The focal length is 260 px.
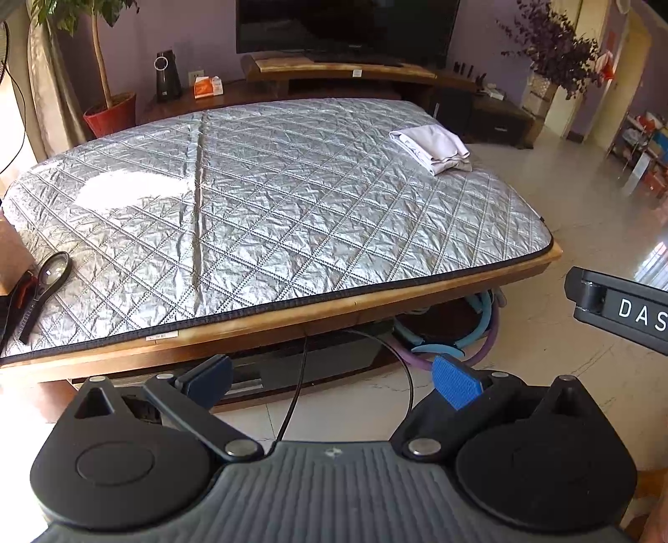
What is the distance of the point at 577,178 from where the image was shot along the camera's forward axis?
163.3 centimetres

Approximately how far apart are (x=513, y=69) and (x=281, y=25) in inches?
67.69

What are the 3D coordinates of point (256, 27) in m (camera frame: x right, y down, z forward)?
(-0.325, -1.085, 0.923)

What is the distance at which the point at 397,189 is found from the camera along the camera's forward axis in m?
0.506

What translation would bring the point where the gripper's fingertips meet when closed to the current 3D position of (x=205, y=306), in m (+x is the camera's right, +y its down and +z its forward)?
(-0.148, -0.006, 0.201)

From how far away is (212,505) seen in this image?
0.130ft

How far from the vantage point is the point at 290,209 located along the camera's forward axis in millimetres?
448

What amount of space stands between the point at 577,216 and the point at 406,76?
4.008ft

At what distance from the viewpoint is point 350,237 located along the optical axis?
421mm

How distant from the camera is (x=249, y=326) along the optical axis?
0.331 m

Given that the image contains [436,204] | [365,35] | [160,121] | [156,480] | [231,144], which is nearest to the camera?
[156,480]

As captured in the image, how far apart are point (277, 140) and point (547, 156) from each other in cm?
222.3

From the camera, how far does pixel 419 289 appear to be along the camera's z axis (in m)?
0.386

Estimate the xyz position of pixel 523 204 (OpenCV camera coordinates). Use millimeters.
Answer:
(401, -162, 530)

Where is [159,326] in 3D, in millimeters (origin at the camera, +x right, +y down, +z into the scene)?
(-200, 52, 308)

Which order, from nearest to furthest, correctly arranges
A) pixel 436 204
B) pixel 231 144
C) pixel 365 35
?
1. pixel 436 204
2. pixel 231 144
3. pixel 365 35

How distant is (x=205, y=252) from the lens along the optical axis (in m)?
0.383

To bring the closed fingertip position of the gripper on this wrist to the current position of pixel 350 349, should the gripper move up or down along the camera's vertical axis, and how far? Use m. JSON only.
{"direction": "down", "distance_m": 0.080}

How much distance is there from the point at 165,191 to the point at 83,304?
24.9 cm

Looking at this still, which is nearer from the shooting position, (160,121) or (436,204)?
(436,204)

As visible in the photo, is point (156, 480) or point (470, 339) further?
point (470, 339)

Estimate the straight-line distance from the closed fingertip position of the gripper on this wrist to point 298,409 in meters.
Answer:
0.535

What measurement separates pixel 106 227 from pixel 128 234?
0.065 metres

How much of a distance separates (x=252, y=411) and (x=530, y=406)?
2.093 feet

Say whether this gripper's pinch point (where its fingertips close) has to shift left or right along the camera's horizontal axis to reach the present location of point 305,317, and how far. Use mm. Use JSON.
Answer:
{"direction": "left", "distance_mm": 30}

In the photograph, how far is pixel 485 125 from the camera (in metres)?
1.487

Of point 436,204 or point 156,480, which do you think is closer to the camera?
point 156,480
